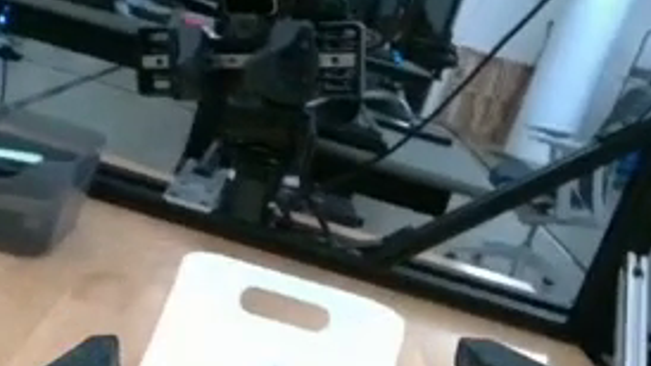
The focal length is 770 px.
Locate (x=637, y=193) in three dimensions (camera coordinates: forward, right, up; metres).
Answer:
(0.774, 0.289, -0.011)

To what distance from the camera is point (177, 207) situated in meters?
0.759

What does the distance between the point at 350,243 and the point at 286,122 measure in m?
0.142

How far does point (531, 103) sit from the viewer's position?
4.866m

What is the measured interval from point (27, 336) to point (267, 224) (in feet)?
1.149

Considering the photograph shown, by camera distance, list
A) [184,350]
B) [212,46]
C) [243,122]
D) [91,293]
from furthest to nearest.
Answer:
[243,122], [212,46], [91,293], [184,350]

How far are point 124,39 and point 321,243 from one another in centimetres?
48.0

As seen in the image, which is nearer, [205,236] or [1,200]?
[1,200]

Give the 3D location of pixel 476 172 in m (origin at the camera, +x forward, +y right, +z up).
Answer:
(1.206, 0.221, 0.015)

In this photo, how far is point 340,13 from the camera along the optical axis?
0.670 metres

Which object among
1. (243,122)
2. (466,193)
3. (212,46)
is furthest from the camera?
(466,193)

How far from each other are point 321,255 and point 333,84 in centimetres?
22.4

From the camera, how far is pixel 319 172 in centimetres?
108.4

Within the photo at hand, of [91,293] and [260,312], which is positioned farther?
[91,293]

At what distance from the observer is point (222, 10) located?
619mm

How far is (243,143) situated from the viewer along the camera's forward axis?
29.86 inches

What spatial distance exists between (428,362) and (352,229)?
14.53 inches

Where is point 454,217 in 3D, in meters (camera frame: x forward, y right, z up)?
(0.777, 0.123, -0.034)

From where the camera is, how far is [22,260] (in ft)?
1.832

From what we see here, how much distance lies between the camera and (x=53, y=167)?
562 mm

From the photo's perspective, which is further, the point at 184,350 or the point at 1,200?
the point at 1,200

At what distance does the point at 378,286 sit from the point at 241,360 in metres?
0.311

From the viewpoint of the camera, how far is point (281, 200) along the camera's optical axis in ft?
2.662
